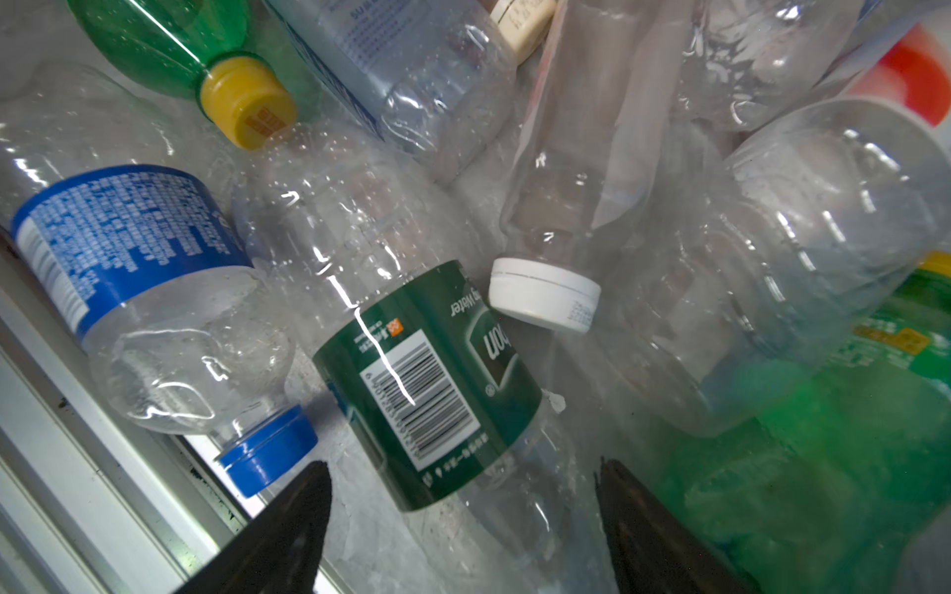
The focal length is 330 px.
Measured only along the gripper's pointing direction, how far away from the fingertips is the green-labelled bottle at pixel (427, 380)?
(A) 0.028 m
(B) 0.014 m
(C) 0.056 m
B
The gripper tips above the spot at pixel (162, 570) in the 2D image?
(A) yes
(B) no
A
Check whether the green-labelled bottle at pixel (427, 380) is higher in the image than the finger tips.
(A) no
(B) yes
B
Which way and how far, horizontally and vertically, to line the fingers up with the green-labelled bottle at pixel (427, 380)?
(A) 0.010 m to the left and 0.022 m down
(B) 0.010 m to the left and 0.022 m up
B
